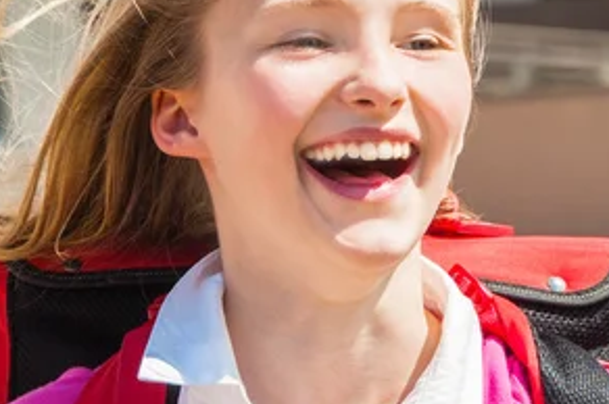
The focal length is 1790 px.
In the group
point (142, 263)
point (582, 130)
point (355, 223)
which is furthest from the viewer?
point (582, 130)

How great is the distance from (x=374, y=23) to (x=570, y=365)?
40 cm

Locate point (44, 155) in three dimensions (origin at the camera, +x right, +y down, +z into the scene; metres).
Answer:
(-0.30, -0.05, 2.05)

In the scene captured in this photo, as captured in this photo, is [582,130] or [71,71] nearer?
[71,71]

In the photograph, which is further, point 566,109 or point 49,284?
point 566,109

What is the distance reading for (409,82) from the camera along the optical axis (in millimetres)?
1710

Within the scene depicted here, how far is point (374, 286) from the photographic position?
1768 millimetres

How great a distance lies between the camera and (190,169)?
201cm

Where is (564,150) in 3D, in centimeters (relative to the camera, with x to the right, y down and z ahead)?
(168, -33, 1165)

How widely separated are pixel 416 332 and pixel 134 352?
29 cm

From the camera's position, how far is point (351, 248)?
1.67 metres

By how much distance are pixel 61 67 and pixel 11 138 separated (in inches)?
4.6

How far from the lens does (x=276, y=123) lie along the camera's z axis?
1.70 m

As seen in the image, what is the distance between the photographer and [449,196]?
6.86 ft

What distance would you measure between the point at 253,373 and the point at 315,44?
343 millimetres

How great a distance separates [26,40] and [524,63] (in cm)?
1203

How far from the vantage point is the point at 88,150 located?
2014mm

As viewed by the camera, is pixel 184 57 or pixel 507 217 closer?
pixel 184 57

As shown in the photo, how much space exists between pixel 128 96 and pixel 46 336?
0.28 m

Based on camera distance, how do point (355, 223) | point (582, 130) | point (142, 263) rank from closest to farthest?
point (355, 223) → point (142, 263) → point (582, 130)

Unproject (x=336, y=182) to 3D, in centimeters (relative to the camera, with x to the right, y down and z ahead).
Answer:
(3, -2, 170)

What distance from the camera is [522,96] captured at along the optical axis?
38.8 ft

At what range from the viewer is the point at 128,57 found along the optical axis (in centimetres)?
195
